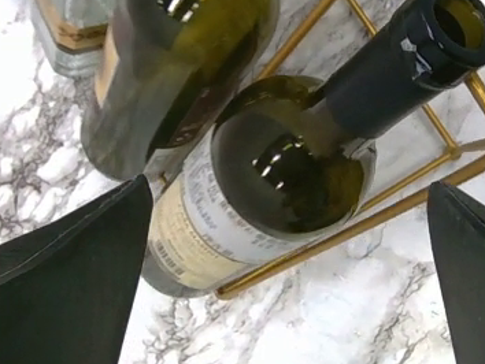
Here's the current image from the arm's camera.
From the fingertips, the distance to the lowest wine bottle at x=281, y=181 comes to 6.2 centimetres.
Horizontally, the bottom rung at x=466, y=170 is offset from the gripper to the right.
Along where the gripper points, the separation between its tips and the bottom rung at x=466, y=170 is 3.0 centimetres.
